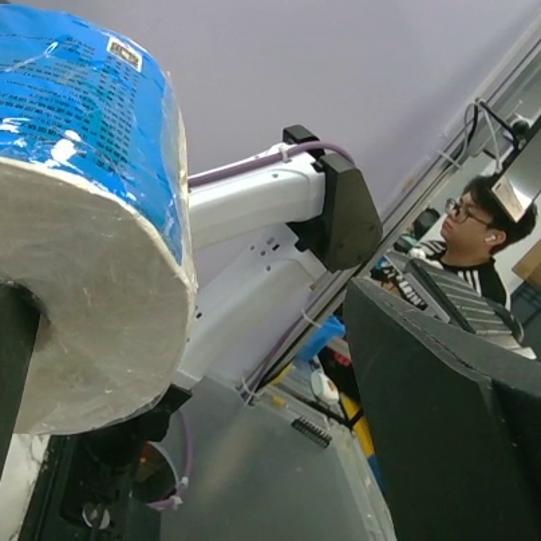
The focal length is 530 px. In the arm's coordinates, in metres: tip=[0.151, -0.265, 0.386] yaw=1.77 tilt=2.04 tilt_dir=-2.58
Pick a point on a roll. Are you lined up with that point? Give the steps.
Roll: pixel (16, 156)
Going straight down, the gripper lands at: (111, 396)
Offset right in the picture: about -0.052 m
Offset up in the picture: about -0.028 m, after correcting for the viewing angle (in raw pixels, the point is above the landing spot)
Picture right, in the arm's axes = (cos(yaw), sin(yaw)) = (cos(1.77), sin(1.77)) = (-0.198, 0.980)
Picture up, in the arm's axes = (-sin(yaw), cos(yaw)) = (-0.980, -0.198)
Move = offset right * picture right + offset up * picture up = -0.052 * (-0.198, 0.980) + (-0.028) * (-0.980, -0.198) = (0.038, -0.045) m
New position = tip + move = (0.151, -0.265) + (0.038, -0.045) = (0.189, -0.310) m
Length of the move = sqrt(0.038^2 + (-0.045)^2) = 0.059 m
Lined up (within 0.02 m)? 0.059 >= 0.02, so no
